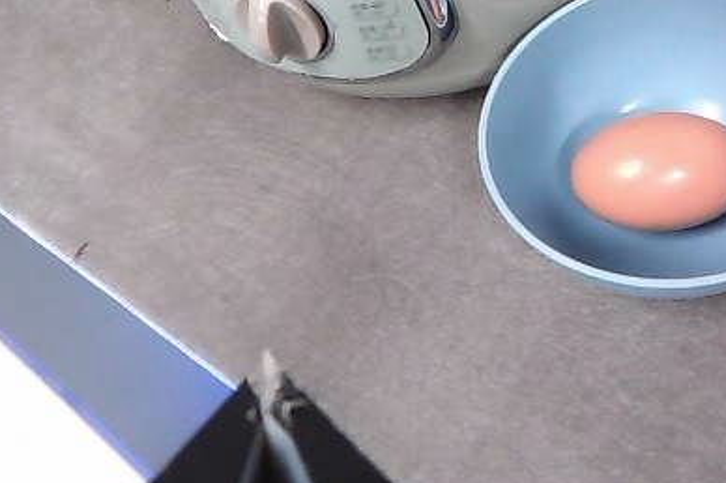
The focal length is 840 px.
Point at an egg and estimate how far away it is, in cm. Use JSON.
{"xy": [655, 171], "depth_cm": 29.6}
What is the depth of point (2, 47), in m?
0.516
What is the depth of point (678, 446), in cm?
28.9
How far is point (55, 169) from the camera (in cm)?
45.8
